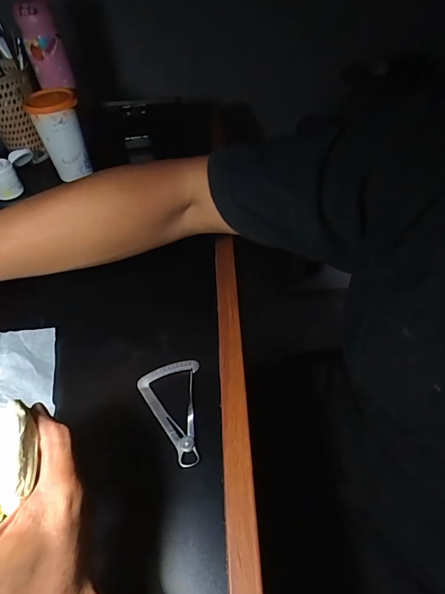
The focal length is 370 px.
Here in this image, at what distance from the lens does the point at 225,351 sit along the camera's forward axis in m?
0.384

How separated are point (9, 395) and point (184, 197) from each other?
0.831 ft

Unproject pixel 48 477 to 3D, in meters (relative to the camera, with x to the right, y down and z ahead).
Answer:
(-0.097, 0.101, 0.210)

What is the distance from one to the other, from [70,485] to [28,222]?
205 mm

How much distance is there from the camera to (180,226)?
1.204 ft

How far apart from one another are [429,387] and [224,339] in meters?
0.191

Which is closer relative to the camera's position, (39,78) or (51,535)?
(51,535)

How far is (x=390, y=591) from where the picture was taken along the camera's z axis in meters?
0.441

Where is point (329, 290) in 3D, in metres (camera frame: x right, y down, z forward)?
(0.262, -0.015, 0.922)

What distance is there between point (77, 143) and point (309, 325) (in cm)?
81.1

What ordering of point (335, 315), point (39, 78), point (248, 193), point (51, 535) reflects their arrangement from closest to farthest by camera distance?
point (51, 535)
point (248, 193)
point (39, 78)
point (335, 315)

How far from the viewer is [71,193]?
1.048 feet

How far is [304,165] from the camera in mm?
306

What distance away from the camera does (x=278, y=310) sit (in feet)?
3.756

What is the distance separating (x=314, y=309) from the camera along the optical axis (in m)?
1.139

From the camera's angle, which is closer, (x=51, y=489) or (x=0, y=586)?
(x=0, y=586)

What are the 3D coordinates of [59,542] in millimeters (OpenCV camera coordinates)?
(-85, 128, 195)

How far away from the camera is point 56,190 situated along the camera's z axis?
0.317 m

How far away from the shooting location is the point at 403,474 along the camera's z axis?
0.339 m

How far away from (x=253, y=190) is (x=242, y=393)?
0.612 feet

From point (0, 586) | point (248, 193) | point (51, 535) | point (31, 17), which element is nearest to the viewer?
point (0, 586)

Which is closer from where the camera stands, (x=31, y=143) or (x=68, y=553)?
(x=68, y=553)

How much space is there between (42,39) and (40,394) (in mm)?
552
